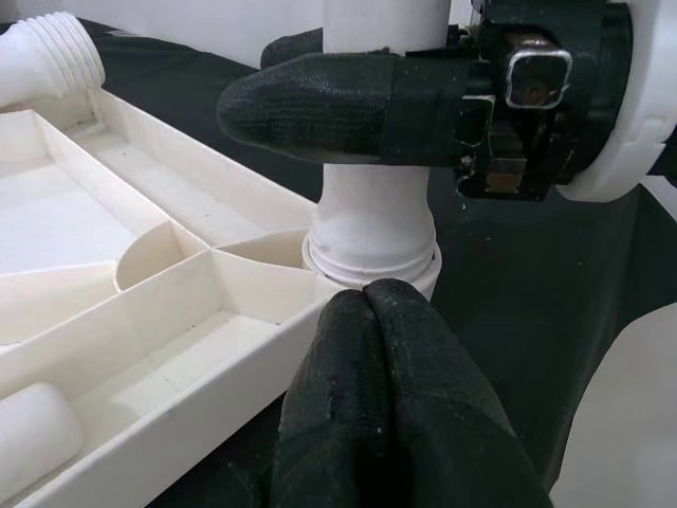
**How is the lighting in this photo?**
The scene is brightly and fairly evenly lit, with the white parts looking quite pale.

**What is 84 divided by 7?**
It is 12

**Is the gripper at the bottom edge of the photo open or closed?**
Closed, fingertips together

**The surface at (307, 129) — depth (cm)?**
9.2 cm from the camera.

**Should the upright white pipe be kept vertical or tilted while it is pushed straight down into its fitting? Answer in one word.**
Vertical

